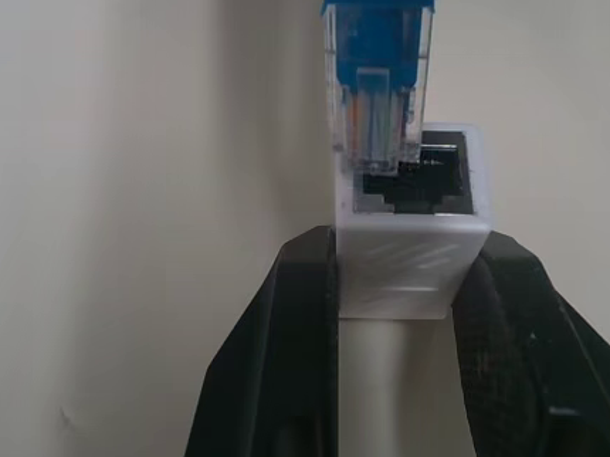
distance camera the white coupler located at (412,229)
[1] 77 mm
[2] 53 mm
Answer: [1]
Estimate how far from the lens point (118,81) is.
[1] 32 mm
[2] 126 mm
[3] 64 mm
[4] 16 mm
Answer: [2]
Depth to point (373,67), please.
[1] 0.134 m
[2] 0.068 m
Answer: [2]
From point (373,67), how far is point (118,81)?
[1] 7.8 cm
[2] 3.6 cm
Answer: [1]
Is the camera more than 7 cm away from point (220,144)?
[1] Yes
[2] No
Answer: [1]
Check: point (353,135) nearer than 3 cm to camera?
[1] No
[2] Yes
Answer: [1]
